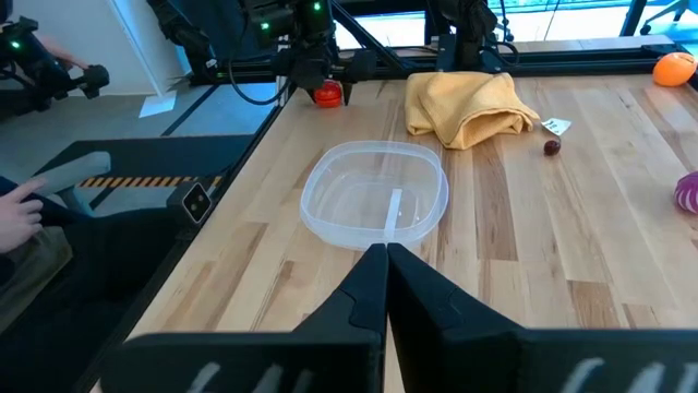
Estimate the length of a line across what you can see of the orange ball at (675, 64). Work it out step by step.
Actual size ≈ 5.5 cm
Endpoints: (675, 52), (675, 85)
Size in the image = 85 − 52 = 33 px
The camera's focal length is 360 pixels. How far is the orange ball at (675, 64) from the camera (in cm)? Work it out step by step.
Depth = focal length × actual size / size in the image = 360 × 5.5 / 33 = 60.0 cm
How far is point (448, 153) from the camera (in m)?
0.553
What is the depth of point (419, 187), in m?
0.497
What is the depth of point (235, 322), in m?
0.376
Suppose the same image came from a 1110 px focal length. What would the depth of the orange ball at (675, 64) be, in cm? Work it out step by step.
Depth = focal length × actual size / size in the image = 1110 × 5.5 / 33 = 185.0 cm
